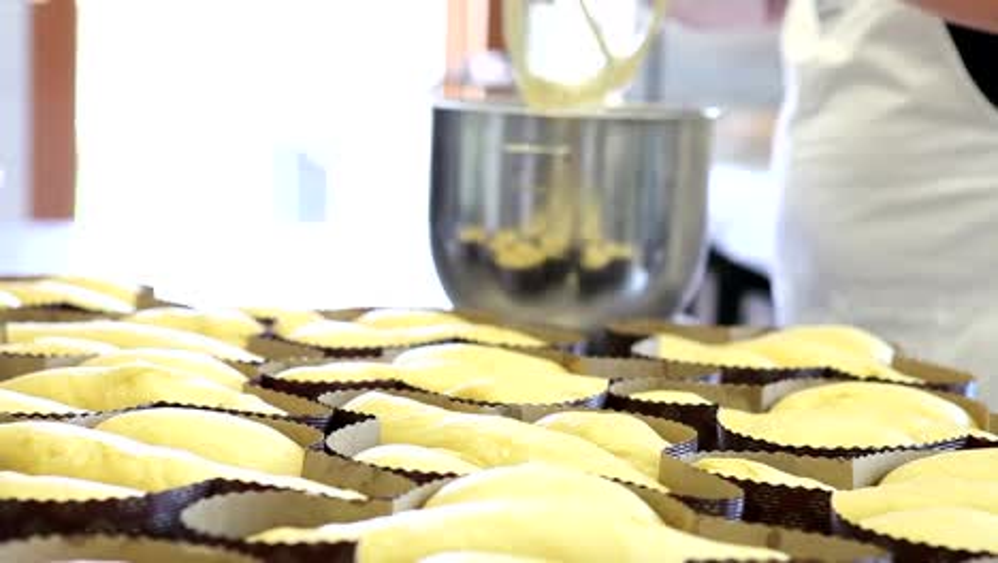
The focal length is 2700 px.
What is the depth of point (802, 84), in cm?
237.0
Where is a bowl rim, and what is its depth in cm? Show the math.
Location: (578, 114)
Opposite edges: (433, 105), (719, 116)
Apparent size = sqrt((719 - 433)^2 + (116 - 105)^2) = 286 px
Actual size ≈ 21.7 cm
Depth = focal length * actual size / apparent size = 2700 * 21.7 / 286 = 204.9 cm
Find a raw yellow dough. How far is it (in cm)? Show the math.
Location: (465, 374)
Opposite edges: (278, 374), (606, 382)
Apparent size = sqrt((606 - 278)^2 + (382 - 374)^2) = 328 px
Actual size ≈ 19.7 cm
Depth = focal length * actual size / apparent size = 2700 * 19.7 / 328 = 162.2 cm
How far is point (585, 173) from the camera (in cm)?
199.4
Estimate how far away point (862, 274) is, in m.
2.279
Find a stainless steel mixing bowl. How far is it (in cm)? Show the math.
Location: (568, 210)
Opposite edges: (431, 203), (704, 214)
Apparent size = sqrt((704 - 431)^2 + (214 - 203)^2) = 273 px
Actual size ≈ 20.4 cm
Depth = focal length * actual size / apparent size = 2700 * 20.4 / 273 = 201.8 cm
